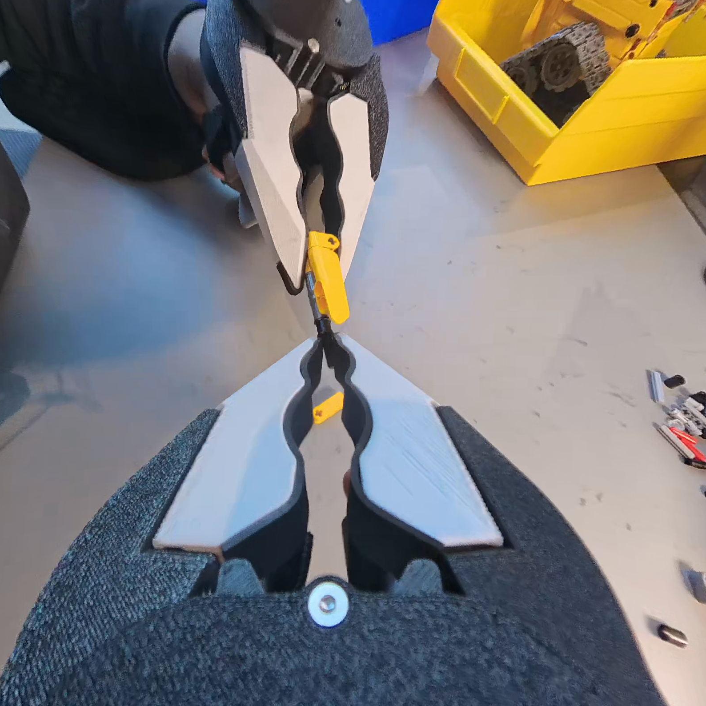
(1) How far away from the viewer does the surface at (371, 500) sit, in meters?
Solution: Looks like 0.070 meters.
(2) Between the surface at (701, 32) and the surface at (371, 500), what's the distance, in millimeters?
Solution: It comes to 538 millimeters.
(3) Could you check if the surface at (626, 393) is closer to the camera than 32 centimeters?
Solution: yes
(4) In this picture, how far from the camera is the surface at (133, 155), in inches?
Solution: That's 10.4 inches.
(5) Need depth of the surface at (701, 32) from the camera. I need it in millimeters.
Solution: Somewhere near 366 millimeters.
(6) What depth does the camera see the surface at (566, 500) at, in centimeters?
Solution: Approximately 20.9 centimeters.
